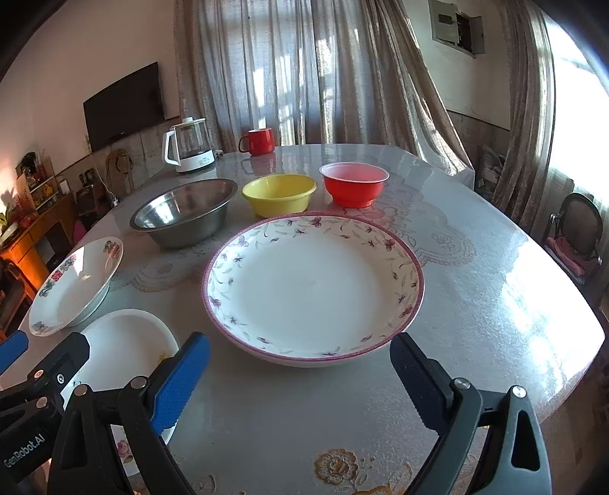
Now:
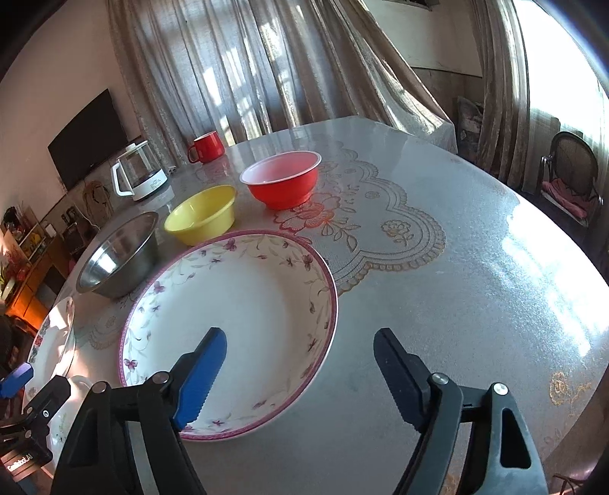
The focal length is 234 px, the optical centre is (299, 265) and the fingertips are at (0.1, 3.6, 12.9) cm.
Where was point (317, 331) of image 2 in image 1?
[404, 290]
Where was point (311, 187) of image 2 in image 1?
[377, 195]
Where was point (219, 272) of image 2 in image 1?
[305, 241]
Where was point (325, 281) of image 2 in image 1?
[408, 257]
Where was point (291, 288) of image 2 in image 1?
[374, 261]
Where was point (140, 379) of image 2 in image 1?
[226, 317]
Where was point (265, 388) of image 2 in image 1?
[368, 328]
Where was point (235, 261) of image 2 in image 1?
[318, 235]
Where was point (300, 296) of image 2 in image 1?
[383, 268]
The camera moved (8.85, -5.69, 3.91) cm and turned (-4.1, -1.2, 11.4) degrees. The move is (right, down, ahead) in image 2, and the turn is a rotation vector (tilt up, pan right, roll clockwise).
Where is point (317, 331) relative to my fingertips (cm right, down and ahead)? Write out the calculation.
Same point in image 1: (404, 290)
Lens distortion: too large to triangulate
Depth by eye ≈ 15.8 cm
Right of the camera ≈ 1.3 cm
Down from the camera ≈ 4.6 cm
Offset = (right, down, depth) - fingertips = (1.3, 4.6, 15.8) - (0.1, 3.6, 12.9) = (1.2, 1.0, 2.9) cm
Between the fingers? no
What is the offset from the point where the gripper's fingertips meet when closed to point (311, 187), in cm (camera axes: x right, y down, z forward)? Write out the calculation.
Same point in image 1: (377, 195)
Lens distortion: too large to triangulate
Depth by eye ≈ 29.5 cm
Right of the camera ≈ 1.5 cm
Down from the camera ≈ -10.3 cm
Offset = (right, down, depth) - fingertips = (1.5, -10.3, 29.5) - (0.1, 3.6, 12.9) = (1.4, -13.9, 16.6) cm
Between the fingers? no
